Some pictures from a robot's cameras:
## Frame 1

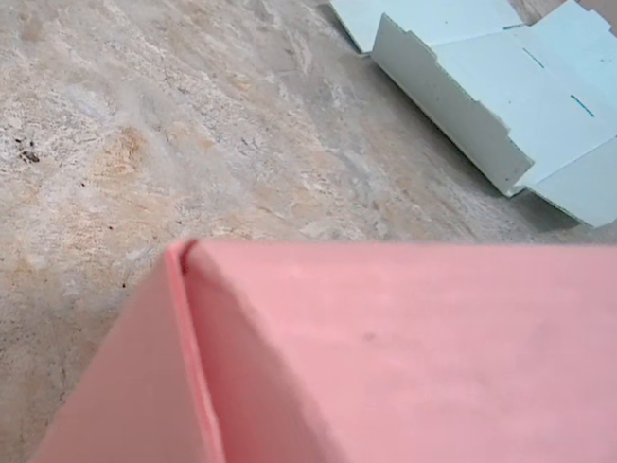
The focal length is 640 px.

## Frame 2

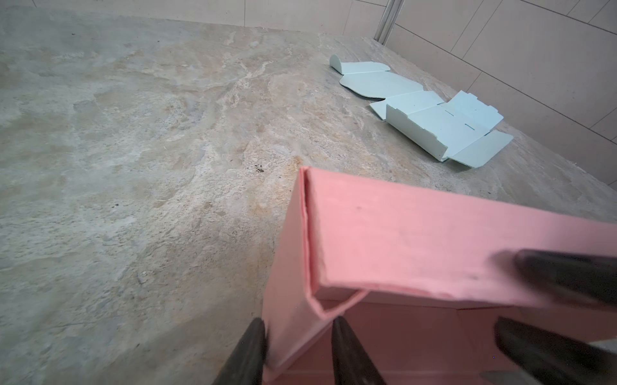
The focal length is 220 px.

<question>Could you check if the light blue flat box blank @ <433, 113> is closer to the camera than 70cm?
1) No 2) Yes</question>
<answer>2)</answer>
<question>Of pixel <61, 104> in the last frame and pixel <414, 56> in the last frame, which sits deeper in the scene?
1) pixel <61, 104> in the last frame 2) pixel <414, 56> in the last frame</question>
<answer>2)</answer>
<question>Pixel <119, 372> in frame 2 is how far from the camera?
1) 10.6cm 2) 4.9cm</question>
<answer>1)</answer>
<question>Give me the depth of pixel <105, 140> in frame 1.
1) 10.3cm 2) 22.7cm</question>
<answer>2)</answer>
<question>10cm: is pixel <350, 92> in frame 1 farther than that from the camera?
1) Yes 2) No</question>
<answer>1)</answer>
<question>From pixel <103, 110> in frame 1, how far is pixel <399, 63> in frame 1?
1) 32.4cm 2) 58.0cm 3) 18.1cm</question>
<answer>3)</answer>
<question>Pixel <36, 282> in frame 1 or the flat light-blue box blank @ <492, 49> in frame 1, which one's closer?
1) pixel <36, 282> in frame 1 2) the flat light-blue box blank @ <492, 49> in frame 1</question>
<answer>1)</answer>
